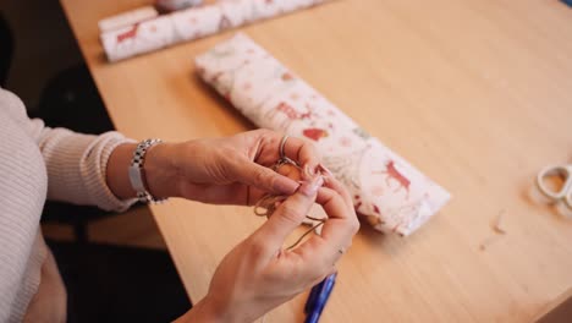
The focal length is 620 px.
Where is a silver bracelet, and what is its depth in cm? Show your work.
Position in the image: (141, 174)
Endpoints: (142, 141), (143, 202)
Size in the image = √((143 - 142)² + (202 - 141)²) = 61 px
Actual size ≈ 6.0 cm
Distance from the camera = focal length · actual size / size in the image = 620 · 6.0 / 61 = 61.0 cm
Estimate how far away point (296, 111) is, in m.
0.66
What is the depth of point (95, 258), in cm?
75.2
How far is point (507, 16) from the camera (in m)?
0.82
